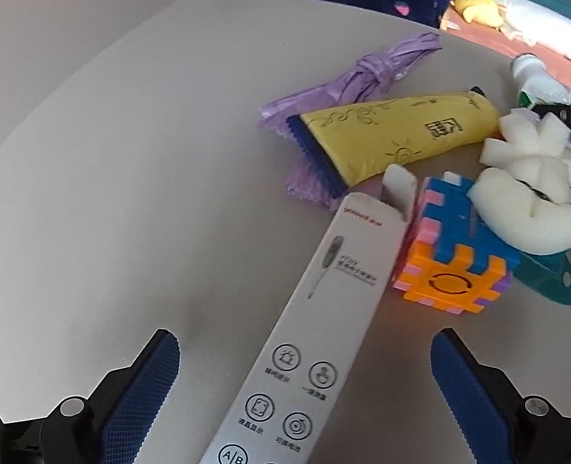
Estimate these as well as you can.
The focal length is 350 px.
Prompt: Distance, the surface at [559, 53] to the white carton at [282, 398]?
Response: Roughly 171.4 centimeters.

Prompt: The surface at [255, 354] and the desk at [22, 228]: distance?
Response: About 14.8 centimeters, straight-line.

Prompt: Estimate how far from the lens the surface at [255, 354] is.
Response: About 12.5 centimeters from the camera.

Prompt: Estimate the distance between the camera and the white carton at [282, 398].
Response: Looks like 9.1 centimeters.

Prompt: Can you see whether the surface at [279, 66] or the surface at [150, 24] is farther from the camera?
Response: Looks like the surface at [150, 24].

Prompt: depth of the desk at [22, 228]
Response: 15.5 centimeters or so.

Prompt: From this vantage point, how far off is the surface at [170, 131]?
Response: About 19.4 centimeters from the camera.

